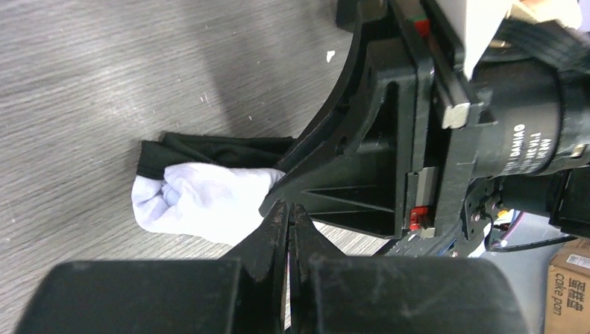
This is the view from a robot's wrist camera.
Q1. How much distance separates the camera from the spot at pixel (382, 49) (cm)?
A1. The spot at pixel (382, 49) sits about 11.0 centimetres away.

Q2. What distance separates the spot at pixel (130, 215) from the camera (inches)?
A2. I'd estimate 7.1 inches.

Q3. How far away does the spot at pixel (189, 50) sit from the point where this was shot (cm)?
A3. Depth: 18.6 centimetres.

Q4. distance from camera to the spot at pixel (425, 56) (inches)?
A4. The depth is 4.0 inches.

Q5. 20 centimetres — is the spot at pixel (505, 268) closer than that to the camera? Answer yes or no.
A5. No.

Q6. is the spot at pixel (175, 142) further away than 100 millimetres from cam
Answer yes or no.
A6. Yes.

